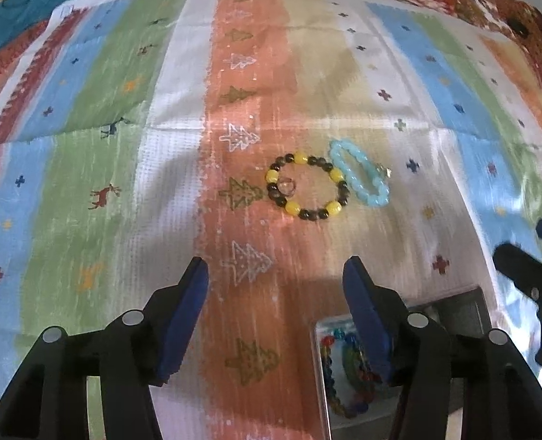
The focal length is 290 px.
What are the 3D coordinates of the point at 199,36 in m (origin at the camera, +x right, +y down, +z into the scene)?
(-0.109, -0.269, 0.360)

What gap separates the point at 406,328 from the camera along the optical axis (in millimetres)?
74

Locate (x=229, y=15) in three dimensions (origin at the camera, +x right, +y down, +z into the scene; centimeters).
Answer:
(-7.0, -33.4, 39.1)

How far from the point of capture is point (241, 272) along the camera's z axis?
0.775 feet

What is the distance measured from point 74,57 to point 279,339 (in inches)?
19.66

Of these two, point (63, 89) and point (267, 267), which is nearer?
point (267, 267)

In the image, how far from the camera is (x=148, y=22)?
375mm

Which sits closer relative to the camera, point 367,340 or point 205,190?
point 367,340

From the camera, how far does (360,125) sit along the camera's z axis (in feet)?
1.027

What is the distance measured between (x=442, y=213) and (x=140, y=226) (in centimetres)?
30.3

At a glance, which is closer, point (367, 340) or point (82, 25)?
point (367, 340)

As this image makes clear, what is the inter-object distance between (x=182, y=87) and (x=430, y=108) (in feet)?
1.095

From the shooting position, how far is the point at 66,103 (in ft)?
0.972

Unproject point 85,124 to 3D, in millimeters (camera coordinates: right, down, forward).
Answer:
(-222, -108, 282)

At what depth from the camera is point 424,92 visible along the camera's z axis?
35.5 cm

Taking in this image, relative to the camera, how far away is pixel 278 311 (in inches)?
8.98

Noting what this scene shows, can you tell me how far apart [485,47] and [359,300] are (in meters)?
0.784

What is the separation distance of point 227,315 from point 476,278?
0.245m

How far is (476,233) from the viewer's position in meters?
0.262

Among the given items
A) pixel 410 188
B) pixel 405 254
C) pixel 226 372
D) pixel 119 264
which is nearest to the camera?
pixel 226 372

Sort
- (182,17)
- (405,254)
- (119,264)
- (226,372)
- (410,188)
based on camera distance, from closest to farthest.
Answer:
(226,372)
(119,264)
(405,254)
(410,188)
(182,17)

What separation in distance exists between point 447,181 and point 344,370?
0.771 ft

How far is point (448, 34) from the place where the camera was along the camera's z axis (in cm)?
47.2
